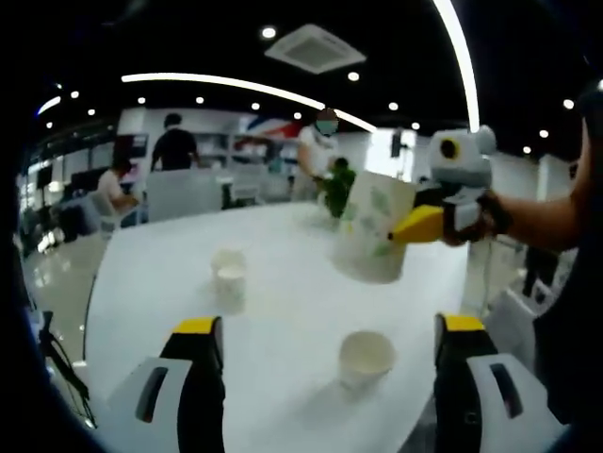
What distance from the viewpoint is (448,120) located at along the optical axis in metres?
3.59

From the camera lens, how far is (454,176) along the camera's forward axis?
19.4 cm

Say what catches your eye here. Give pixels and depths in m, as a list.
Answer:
- small open cup (366, 358): 0.202 m
- white table (284, 245): 0.714 m

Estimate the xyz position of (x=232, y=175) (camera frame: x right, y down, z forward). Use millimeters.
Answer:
(-1369, -874, 2783)

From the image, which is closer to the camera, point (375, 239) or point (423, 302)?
point (375, 239)

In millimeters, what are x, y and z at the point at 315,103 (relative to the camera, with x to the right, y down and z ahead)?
(-143, -2948, 3932)

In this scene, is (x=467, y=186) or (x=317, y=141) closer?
(x=467, y=186)

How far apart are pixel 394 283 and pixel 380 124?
20.804 ft

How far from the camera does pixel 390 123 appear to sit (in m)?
5.33

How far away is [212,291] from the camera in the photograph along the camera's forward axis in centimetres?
41.1

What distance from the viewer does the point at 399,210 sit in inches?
5.81

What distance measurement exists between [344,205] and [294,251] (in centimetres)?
32.6

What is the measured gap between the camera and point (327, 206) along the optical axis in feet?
3.24

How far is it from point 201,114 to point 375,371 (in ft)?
18.50

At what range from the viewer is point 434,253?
785 mm

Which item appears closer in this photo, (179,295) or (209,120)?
(179,295)

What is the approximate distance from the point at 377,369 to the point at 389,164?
20.233 ft

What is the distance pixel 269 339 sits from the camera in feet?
1.03
